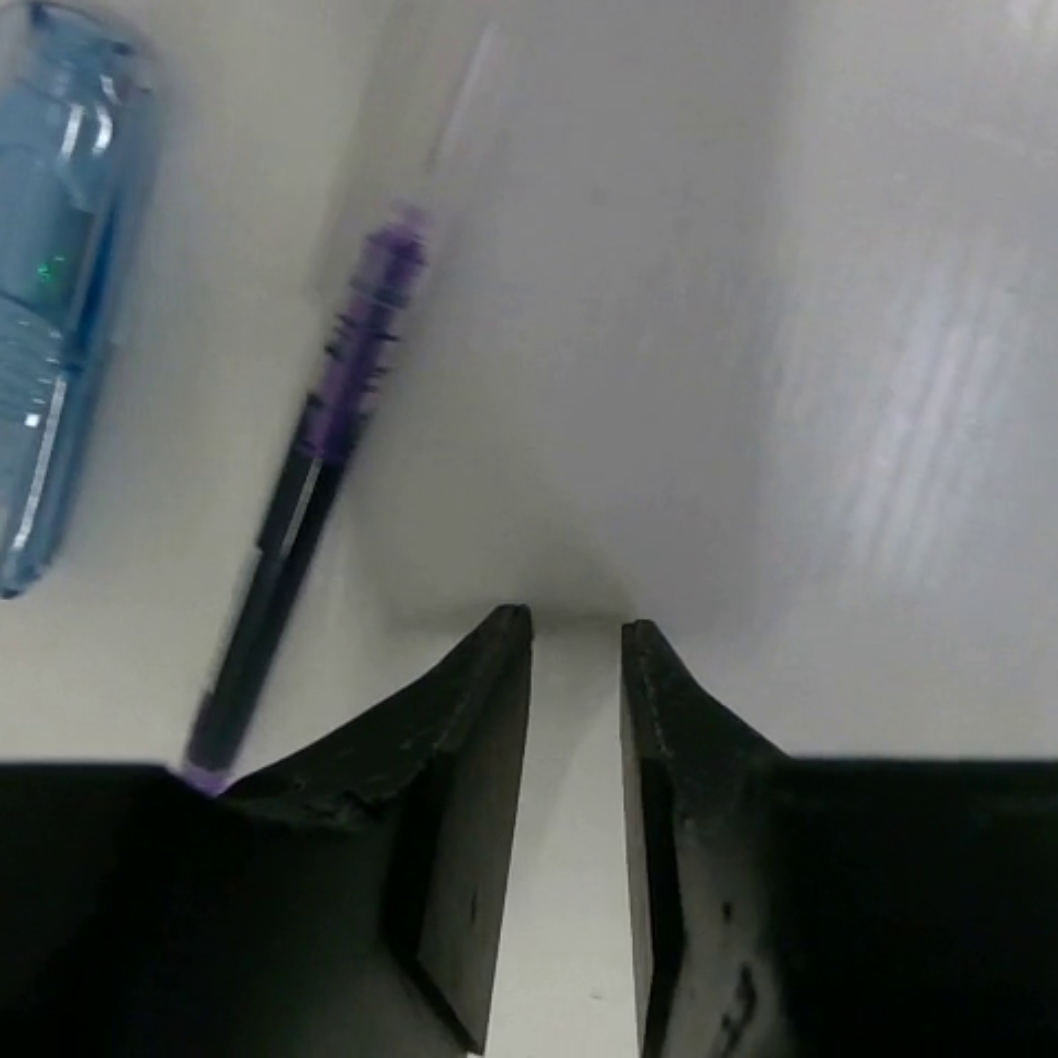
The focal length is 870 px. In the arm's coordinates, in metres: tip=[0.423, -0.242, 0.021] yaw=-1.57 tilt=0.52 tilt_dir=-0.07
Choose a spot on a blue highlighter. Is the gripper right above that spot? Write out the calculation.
Blue highlighter: at (12, 309)
Going straight down, the gripper lands at: (571, 626)
Offset right in the picture ~ -0.074 m
Offset up in the picture ~ 0.056 m
Picture right, in the arm's axes = (cos(yaw), sin(yaw)) = (cos(-1.57), sin(-1.57)) = (0.001, -1.000)
Picture up, in the arm's axes = (-sin(yaw), cos(yaw)) = (1.000, 0.001)
Move = offset right * picture right + offset up * picture up = -0.074 * (0.001, -1.000) + 0.056 * (1.000, 0.001) = (0.056, 0.074) m
Target = tip + move = (0.423, -0.242) + (0.056, 0.074) = (0.479, -0.168) m
Length of the move = sqrt(0.056**2 + 0.074**2) = 0.093 m
Lined up (within 0.02 m)? 0.093 >= 0.02, so no
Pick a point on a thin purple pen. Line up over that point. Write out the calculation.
Thin purple pen: at (311, 483)
Going straight down, the gripper lands at: (571, 626)
Offset right in the picture ~ -0.041 m
Offset up in the picture ~ 0.028 m
Picture right, in the arm's axes = (cos(yaw), sin(yaw)) = (cos(-1.57), sin(-1.57)) = (0.001, -1.000)
Picture up, in the arm's axes = (-sin(yaw), cos(yaw)) = (1.000, 0.001)
Move = offset right * picture right + offset up * picture up = -0.041 * (0.001, -1.000) + 0.028 * (1.000, 0.001) = (0.028, 0.041) m
Target = tip + move = (0.423, -0.242) + (0.028, 0.041) = (0.451, -0.201) m
Length of the move = sqrt(0.028**2 + 0.041**2) = 0.050 m
Already lined up (within 0.02 m)? 0.050 >= 0.02, so no
